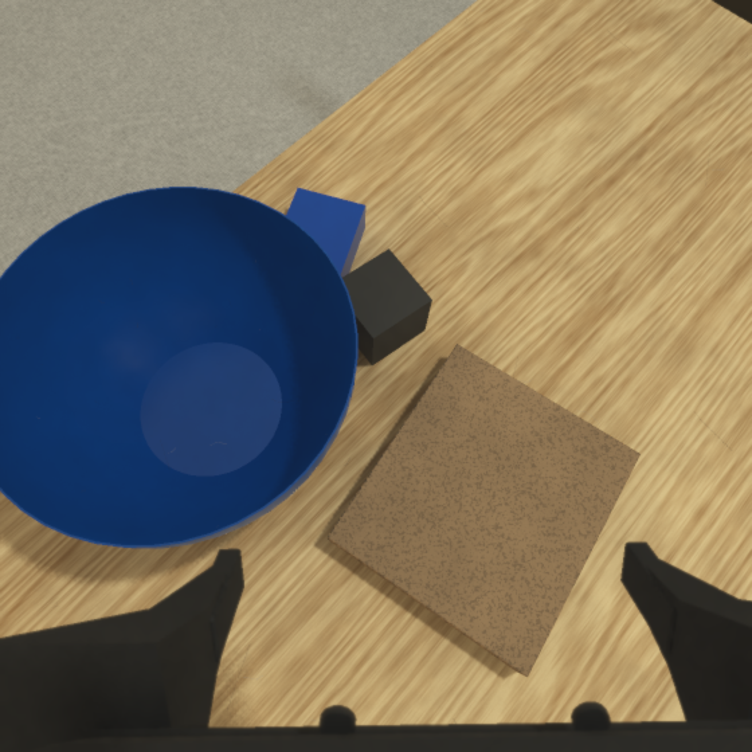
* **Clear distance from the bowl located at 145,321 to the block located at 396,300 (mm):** 22
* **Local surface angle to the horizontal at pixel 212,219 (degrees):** 80
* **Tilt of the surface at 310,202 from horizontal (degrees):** 0
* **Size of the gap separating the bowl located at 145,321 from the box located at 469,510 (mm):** 46
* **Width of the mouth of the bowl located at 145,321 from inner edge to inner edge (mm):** 235
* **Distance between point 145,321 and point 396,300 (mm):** 202
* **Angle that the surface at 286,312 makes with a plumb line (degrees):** 34
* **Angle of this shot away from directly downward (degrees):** 21
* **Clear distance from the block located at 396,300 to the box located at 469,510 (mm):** 33
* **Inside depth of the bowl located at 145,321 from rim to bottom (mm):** 123
